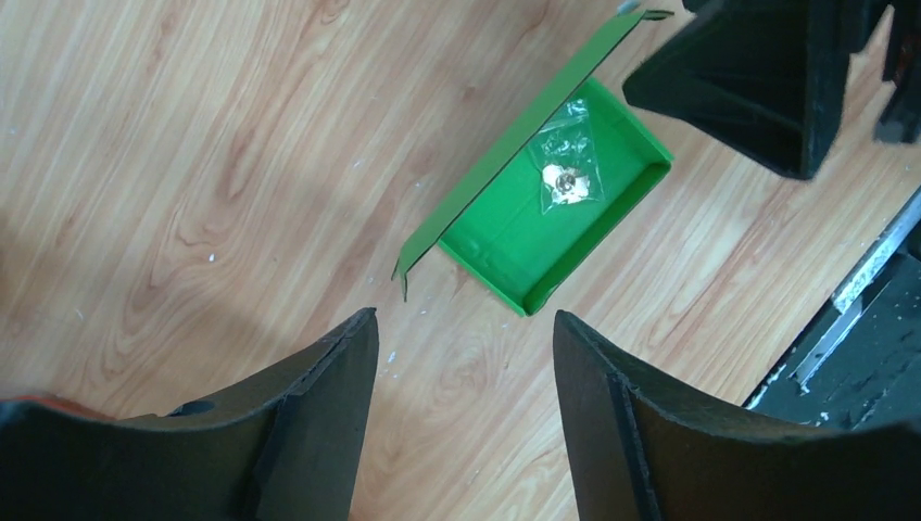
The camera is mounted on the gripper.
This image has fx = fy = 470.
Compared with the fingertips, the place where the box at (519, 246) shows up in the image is higher.
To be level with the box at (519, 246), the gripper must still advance 5 in.
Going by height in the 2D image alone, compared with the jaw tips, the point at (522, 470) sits lower.
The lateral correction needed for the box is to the right.
